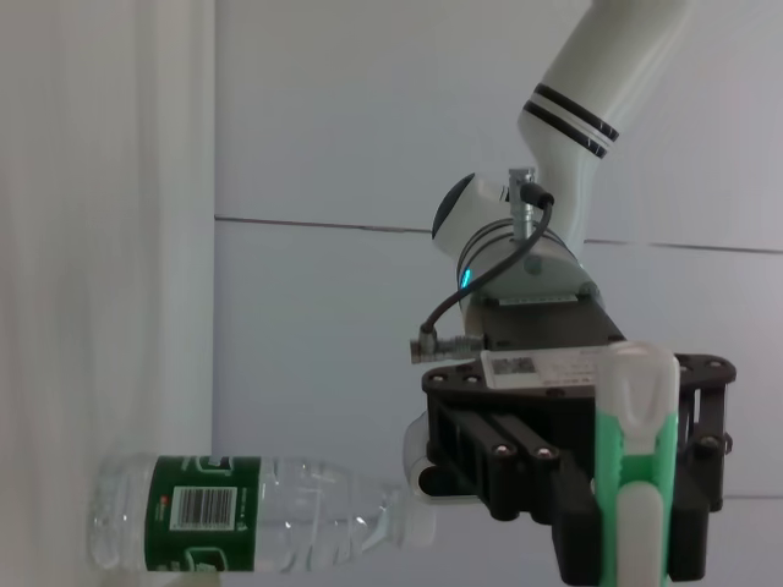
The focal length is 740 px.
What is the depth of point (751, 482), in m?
0.995
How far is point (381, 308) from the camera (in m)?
0.880
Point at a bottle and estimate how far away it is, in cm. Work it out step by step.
Location: (180, 514)
Endpoints: (91, 511), (433, 519)
Size in the image = sqrt((433 - 91)^2 + (519 - 511)^2) = 342 px
Real size ≈ 17.4 cm
Distance from the camera = focal length * real size / size in the image = 740 * 17.4 / 342 = 37.6 cm
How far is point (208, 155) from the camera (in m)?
0.745
